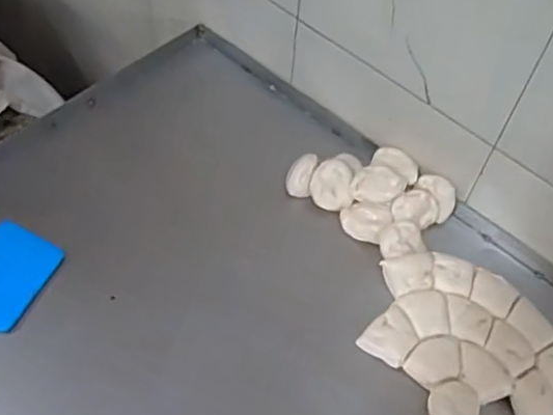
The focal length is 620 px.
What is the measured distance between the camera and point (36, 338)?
26.33 inches

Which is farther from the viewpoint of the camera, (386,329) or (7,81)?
(7,81)

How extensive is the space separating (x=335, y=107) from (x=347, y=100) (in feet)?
0.074

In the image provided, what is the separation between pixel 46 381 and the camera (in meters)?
0.645

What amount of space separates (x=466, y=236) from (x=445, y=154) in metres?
0.114

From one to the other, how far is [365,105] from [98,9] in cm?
58.9

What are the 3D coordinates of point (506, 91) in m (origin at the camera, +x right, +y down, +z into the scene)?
(0.239, -0.120, 0.638)

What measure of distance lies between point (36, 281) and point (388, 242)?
0.398 m

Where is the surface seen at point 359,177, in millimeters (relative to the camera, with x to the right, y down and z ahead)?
(103, -37, 769)

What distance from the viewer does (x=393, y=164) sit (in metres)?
0.789

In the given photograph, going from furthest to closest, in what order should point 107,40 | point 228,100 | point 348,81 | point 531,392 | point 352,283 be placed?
point 107,40, point 228,100, point 348,81, point 352,283, point 531,392

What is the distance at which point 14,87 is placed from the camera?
0.961 meters

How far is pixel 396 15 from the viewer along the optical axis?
0.684 m

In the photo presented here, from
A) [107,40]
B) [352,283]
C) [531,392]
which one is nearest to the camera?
[531,392]

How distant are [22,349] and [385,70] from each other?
0.511m

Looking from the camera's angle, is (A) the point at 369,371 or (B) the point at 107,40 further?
(B) the point at 107,40

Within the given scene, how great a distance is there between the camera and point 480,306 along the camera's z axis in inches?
27.54

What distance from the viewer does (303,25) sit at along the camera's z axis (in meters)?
0.800

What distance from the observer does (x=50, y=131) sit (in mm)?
836

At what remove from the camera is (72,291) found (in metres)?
0.698

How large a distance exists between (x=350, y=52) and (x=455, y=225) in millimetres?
256

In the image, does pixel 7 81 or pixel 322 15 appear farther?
pixel 7 81

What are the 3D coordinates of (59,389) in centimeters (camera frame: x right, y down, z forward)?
(-22.0, 18.6, 64.2)
